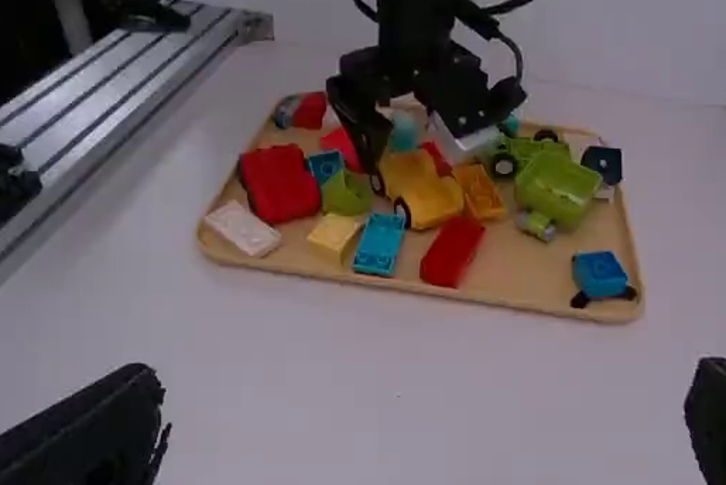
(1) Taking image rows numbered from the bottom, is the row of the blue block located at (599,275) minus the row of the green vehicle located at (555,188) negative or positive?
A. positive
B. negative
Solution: B.
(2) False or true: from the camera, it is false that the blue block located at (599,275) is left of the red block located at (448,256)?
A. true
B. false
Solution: A.
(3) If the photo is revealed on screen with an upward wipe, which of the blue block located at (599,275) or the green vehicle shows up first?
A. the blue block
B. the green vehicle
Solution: A.
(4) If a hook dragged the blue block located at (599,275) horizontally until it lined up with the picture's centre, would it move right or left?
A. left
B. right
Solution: A.
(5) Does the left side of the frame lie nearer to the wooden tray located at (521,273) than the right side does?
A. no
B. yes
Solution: A.
